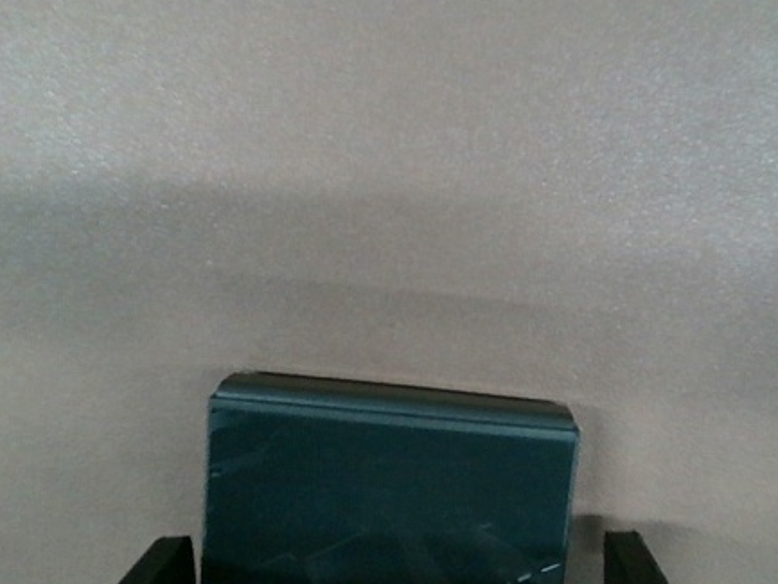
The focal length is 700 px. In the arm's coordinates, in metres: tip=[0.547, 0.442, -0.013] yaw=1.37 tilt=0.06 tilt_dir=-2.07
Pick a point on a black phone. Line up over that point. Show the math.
Black phone: pixel (385, 563)
Going straight down, the gripper lands at: (400, 547)
Error right in the picture ≈ 0.001 m
Error up in the picture ≈ 0.011 m (as if seen from straight overhead; perspective puts the point's pixel below the landing spot)
Picture right, in the arm's axes = (cos(yaw), sin(yaw)) = (cos(1.37), sin(1.37)) = (0.199, 0.980)
Picture up, in the arm's axes = (-sin(yaw), cos(yaw)) = (-0.980, 0.199)
Move = error right × picture right + error up × picture up = 0.001 × (0.199, 0.980) + 0.011 × (-0.980, 0.199) = (-0.011, 0.003) m
Goal = tip + move = (0.547, 0.442) + (-0.011, 0.003) = (0.536, 0.445) m
Distance to move = √((-0.011)² + 0.003²) = 0.011 m
Already lined up (within 0.02 m)? 0.011 < 0.02, so yes
